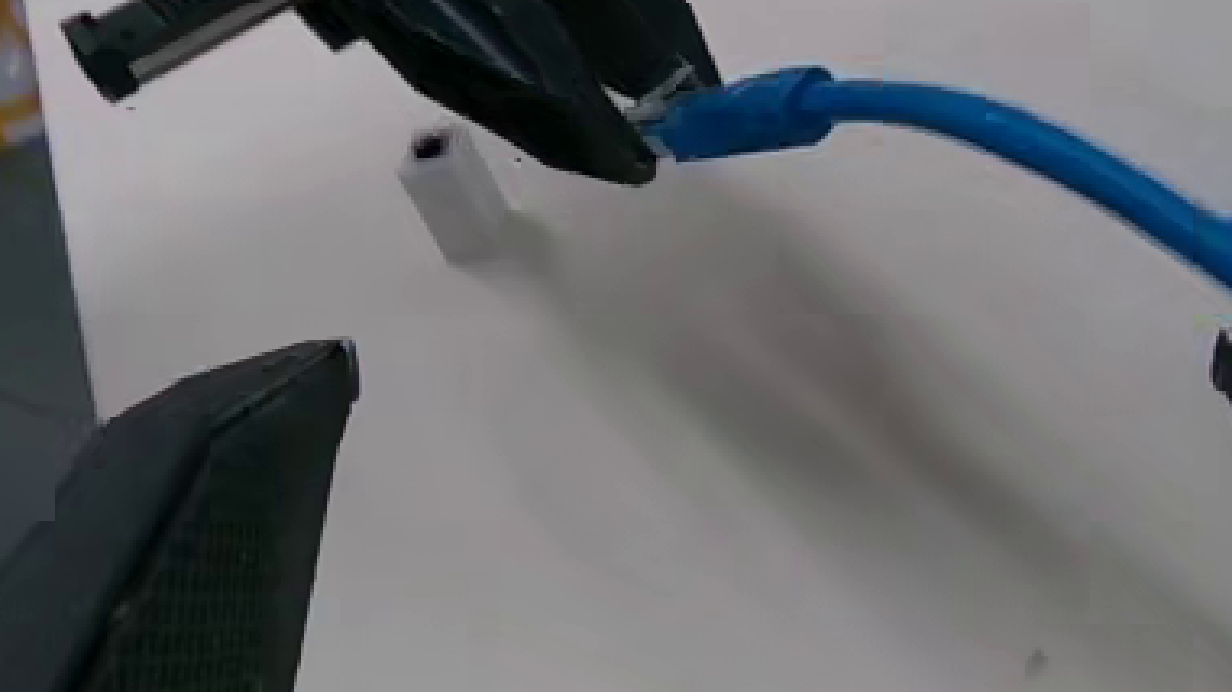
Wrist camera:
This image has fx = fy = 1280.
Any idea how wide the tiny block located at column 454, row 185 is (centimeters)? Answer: 2 cm
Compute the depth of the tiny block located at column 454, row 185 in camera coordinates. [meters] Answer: 0.34 m
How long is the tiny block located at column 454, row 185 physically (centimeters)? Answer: 4 cm
